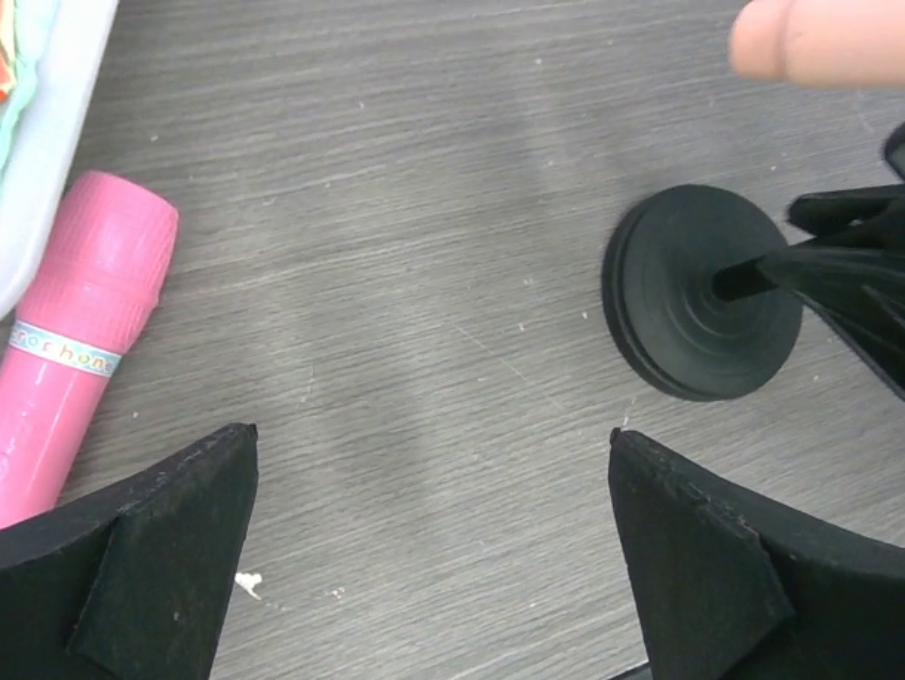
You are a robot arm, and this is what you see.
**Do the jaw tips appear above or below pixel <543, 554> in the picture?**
The jaw tips appear above pixel <543, 554> in the picture.

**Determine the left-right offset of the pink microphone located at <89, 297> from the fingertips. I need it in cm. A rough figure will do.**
12 cm to the left, roughly.

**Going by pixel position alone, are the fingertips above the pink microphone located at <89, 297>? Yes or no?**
No.

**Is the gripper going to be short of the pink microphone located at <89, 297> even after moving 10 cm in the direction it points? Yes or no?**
No

